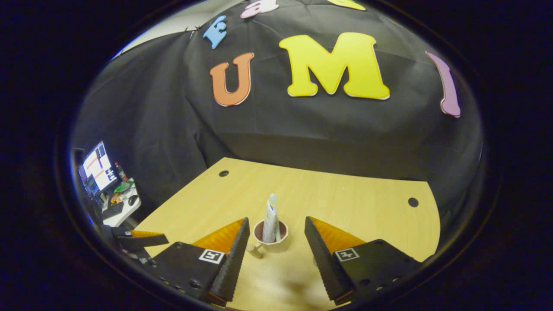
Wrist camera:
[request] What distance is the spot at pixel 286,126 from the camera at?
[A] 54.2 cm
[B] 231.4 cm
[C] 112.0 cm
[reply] A
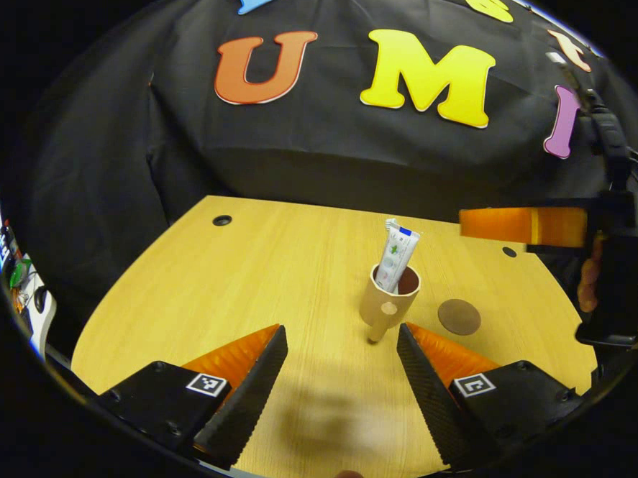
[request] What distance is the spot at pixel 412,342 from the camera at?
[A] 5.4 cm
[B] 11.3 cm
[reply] B
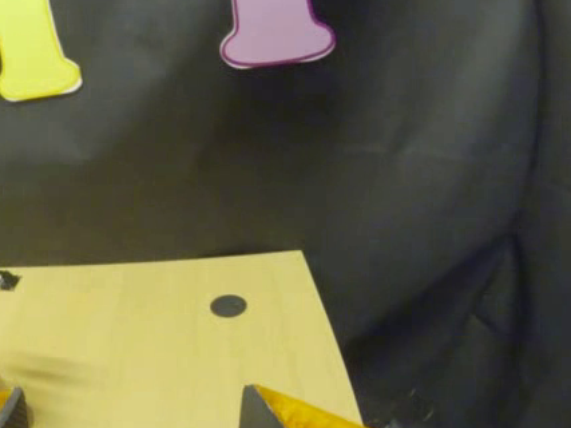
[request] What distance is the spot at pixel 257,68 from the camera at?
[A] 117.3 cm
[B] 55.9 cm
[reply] B
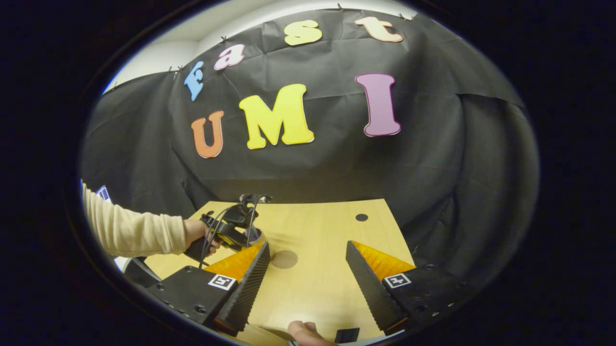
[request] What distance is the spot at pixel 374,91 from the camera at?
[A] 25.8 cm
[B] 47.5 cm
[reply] B
